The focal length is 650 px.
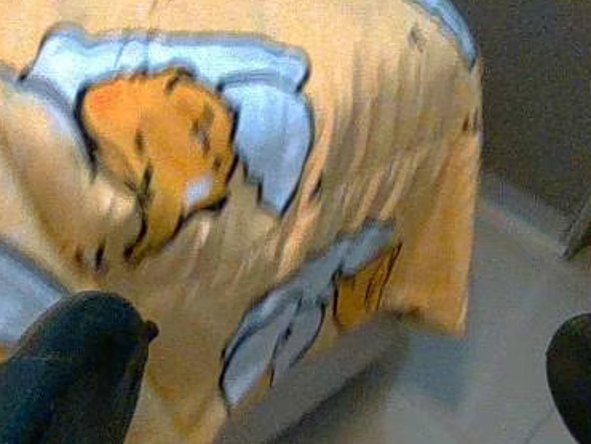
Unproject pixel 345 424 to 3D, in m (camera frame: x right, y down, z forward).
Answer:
(0.074, 0.298, 0.932)

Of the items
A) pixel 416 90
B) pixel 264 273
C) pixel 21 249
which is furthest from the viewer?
pixel 416 90

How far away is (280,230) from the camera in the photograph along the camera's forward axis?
546 mm

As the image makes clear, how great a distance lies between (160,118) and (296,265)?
18.1 centimetres

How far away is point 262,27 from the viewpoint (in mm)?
577

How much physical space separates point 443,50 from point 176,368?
16.80 inches

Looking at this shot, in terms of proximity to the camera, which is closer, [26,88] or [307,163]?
[26,88]

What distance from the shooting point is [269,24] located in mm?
582

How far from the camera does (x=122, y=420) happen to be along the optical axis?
0.10m

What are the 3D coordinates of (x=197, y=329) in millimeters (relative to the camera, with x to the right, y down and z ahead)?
(-76, 84, 497)

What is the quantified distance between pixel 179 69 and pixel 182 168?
3.35 inches

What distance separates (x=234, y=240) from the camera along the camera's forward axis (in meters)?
0.49

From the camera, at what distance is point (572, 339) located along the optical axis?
9.5cm

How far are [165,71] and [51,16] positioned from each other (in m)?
0.09

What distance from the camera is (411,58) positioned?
650 millimetres

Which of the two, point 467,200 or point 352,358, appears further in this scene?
point 352,358

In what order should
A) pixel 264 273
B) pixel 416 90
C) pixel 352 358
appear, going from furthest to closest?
pixel 352 358
pixel 416 90
pixel 264 273

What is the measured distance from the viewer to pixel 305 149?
0.55 meters

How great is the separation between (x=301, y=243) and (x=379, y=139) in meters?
0.14

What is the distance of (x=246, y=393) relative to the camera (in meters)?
0.59

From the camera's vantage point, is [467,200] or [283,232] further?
[467,200]

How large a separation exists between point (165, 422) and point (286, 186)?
21.4 centimetres

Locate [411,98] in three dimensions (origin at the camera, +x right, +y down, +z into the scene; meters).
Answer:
(0.114, -0.122, 0.651)
